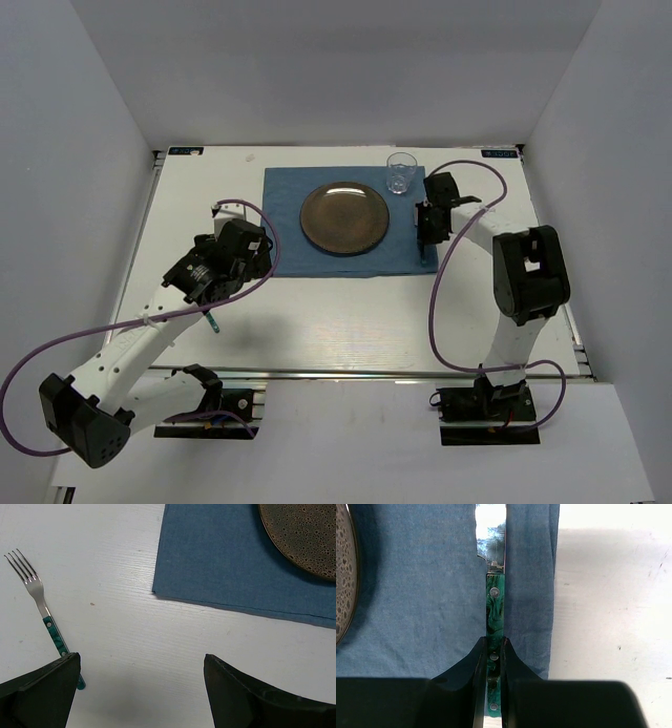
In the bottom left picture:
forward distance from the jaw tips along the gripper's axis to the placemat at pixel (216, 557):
19.9 cm
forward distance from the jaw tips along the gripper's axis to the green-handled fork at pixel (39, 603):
15.9 cm
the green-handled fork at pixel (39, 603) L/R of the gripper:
left
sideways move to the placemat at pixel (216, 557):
right: 9.8 cm
